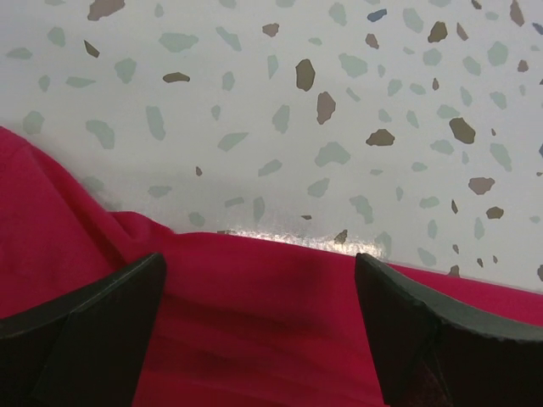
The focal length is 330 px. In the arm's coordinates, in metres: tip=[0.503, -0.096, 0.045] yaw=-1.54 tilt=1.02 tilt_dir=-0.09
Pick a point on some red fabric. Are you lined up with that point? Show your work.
Red fabric: at (260, 326)
Where the gripper would land if lowered vertically: (252, 260)
Error right in the picture ≈ 0.005 m
Error up in the picture ≈ -0.032 m
Picture right, in the arm's axes = (cos(yaw), sin(yaw)) = (cos(-1.54), sin(-1.54)) = (0.031, -1.000)
Picture up, in the arm's axes = (-sin(yaw), cos(yaw)) = (1.000, 0.031)
Move = error right · picture right + error up · picture up = 0.005 · (0.031, -1.000) + (-0.032) · (1.000, 0.031) = (-0.032, -0.006) m
Target = tip + move = (0.503, -0.096) + (-0.032, -0.006) = (0.471, -0.102) m
Length of the move = √((-0.032)² + (-0.006)²) = 0.033 m
Lined up (within 0.02 m)? 0.033 ≥ 0.02, so no
